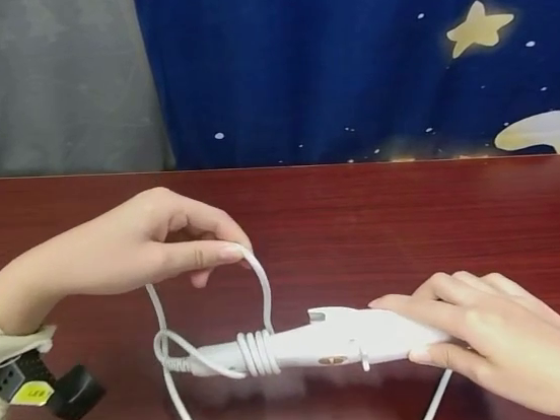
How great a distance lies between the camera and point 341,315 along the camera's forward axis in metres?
0.373

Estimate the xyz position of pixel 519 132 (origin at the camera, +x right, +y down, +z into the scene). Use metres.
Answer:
(0.323, -0.118, 0.667)

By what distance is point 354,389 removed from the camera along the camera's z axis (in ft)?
1.430

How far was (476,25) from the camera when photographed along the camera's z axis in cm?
53.7

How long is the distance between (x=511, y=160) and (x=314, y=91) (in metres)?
0.323

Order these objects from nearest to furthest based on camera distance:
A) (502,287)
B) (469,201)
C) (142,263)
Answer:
1. (142,263)
2. (502,287)
3. (469,201)

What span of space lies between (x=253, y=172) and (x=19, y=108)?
312 mm

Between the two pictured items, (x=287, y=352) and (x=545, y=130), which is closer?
(x=287, y=352)

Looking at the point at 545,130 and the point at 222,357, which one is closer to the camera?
the point at 222,357

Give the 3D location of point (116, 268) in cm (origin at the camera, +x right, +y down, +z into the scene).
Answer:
(-9.0, 3.6, 26.2)

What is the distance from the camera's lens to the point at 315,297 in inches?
19.31

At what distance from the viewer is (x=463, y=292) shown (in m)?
0.346

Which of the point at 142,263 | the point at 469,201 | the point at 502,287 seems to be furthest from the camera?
the point at 469,201

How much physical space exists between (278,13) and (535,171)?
44.0cm

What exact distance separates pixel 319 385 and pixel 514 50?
0.470 meters

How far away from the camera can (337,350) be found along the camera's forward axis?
13.91 inches

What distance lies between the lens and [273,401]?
16.60 inches

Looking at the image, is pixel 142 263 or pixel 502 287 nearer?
pixel 142 263

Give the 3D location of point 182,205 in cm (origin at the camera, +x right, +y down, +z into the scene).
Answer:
(-5.8, -0.3, 27.7)

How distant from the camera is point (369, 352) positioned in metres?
0.350

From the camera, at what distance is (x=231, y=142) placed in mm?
630

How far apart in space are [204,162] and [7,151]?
263mm

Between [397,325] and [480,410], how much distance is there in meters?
0.140
